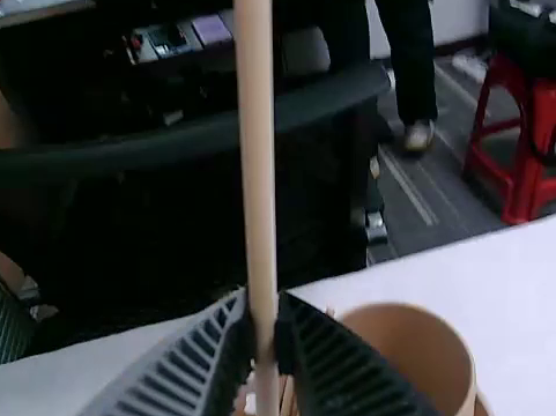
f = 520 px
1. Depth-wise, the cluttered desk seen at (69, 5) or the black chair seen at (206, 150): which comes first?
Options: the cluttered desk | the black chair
the black chair
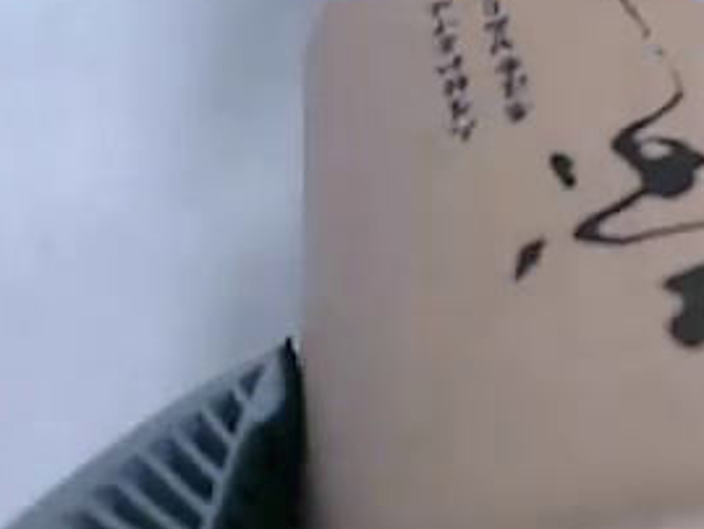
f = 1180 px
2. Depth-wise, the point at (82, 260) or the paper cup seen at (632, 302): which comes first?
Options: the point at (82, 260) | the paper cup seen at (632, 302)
the paper cup seen at (632, 302)
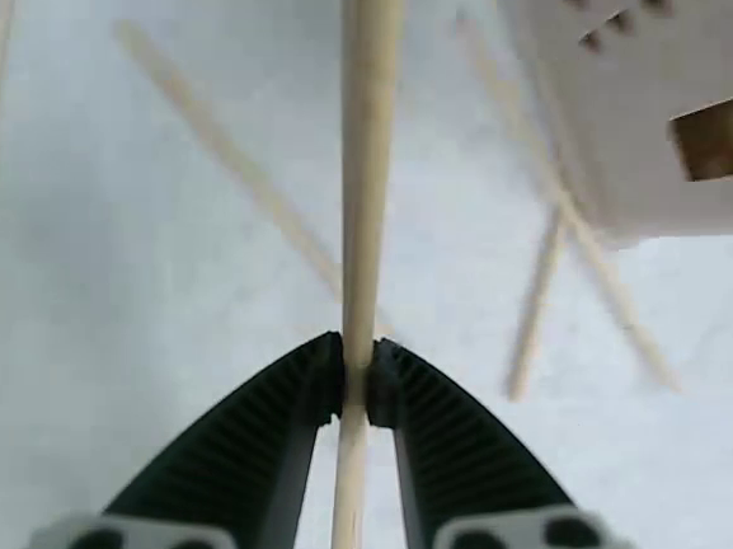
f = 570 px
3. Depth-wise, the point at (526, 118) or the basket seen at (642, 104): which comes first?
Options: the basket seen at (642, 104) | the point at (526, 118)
the basket seen at (642, 104)
